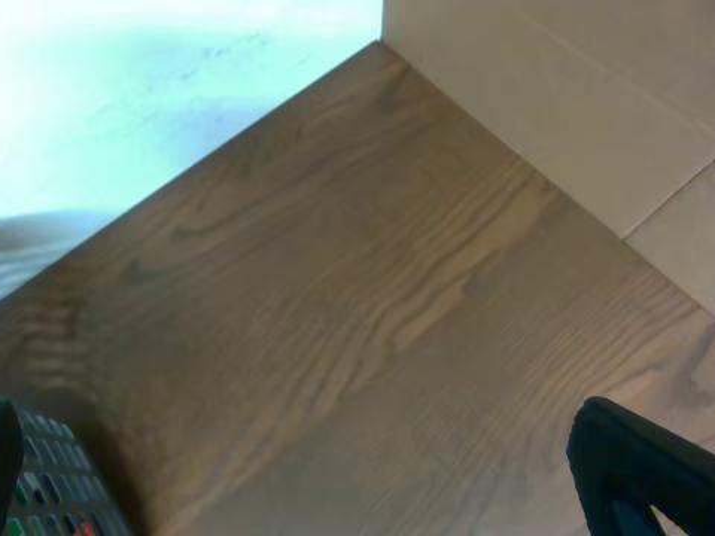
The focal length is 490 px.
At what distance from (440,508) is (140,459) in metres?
0.31

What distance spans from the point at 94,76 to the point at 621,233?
573mm

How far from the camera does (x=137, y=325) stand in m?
0.54

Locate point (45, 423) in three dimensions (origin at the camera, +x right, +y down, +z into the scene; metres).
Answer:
(-0.290, 0.145, 0.419)

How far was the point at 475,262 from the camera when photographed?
0.57 meters

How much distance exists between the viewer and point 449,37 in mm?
577

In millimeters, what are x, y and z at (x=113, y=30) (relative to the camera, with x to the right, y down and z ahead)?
(-218, -213, 408)

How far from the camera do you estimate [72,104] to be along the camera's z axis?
434mm

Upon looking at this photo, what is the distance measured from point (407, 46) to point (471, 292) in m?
0.34

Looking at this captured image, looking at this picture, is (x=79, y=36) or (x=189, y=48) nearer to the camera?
(x=79, y=36)

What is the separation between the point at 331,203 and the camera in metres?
0.60

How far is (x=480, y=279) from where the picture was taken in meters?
0.56

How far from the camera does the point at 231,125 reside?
2.027 feet

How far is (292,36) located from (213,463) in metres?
0.49

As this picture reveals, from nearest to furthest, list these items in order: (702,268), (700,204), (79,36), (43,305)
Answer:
(79,36) < (700,204) < (702,268) < (43,305)

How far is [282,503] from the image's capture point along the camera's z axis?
475 mm

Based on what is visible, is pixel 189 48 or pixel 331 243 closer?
pixel 189 48

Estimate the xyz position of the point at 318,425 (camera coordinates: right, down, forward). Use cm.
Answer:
(-4.2, 16.4, 50.2)

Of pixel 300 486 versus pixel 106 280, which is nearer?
pixel 300 486

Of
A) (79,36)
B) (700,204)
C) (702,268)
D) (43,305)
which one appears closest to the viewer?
(79,36)

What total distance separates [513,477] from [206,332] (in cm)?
35.2

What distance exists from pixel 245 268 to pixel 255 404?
158 millimetres

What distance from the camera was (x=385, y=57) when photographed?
68.2 centimetres
